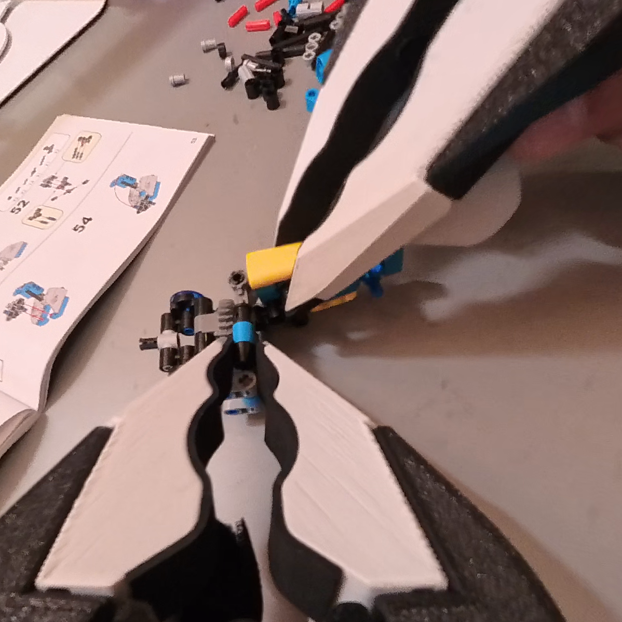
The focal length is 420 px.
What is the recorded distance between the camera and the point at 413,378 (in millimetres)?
170

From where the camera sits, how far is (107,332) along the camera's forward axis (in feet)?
0.648

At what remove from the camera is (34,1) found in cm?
38.0

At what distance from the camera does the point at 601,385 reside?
16.3 centimetres

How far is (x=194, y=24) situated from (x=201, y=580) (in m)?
0.363

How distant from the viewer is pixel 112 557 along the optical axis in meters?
0.056

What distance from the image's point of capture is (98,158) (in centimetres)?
26.4

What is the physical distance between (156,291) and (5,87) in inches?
9.85

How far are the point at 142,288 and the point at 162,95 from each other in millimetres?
150

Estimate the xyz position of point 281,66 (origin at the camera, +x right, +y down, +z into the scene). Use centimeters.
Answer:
(-2.2, -13.6, 27.2)

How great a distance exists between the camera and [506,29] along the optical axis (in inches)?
4.15

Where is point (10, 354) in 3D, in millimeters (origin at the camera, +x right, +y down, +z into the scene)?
(-147, 22, 181)

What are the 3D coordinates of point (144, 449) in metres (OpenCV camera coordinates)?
(-0.035, 0.029, 0.079)

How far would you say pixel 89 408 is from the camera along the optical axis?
0.578 feet

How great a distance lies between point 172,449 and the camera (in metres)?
0.081
